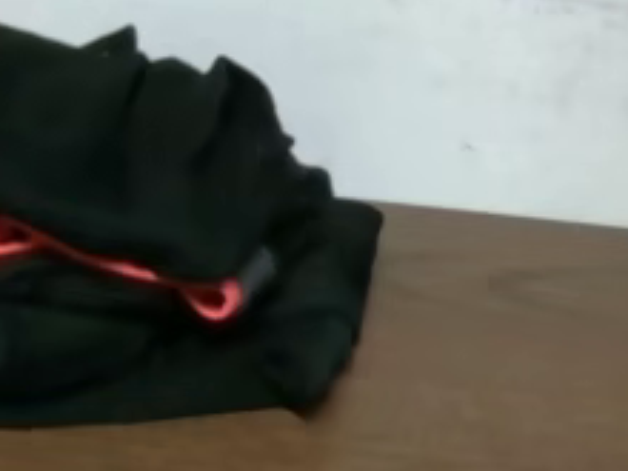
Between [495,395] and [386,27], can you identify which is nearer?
[495,395]

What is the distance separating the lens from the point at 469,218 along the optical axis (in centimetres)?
61.1

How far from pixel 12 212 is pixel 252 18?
26.3cm

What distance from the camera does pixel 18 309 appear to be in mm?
384

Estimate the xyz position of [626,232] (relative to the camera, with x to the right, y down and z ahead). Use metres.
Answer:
(0.211, -0.003, 0.605)

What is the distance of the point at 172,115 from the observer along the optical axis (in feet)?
1.405

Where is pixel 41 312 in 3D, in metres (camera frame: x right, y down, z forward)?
(-0.103, 0.031, 0.385)

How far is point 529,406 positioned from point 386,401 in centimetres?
6.7

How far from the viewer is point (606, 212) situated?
60.8cm

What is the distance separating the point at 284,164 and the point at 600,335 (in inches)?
7.42

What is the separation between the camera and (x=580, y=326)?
48.8 centimetres

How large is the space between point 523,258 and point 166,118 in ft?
0.790

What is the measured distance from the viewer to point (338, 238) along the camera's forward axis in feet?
1.632

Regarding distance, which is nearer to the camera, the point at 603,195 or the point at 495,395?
the point at 495,395

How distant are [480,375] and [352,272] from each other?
91 mm

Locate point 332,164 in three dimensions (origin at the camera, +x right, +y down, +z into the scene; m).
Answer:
(0.015, -0.045, 0.621)

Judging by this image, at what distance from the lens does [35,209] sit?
370mm

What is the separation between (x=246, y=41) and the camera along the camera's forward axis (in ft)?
1.961

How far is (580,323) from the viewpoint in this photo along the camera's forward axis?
491 millimetres

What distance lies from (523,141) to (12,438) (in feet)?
1.168
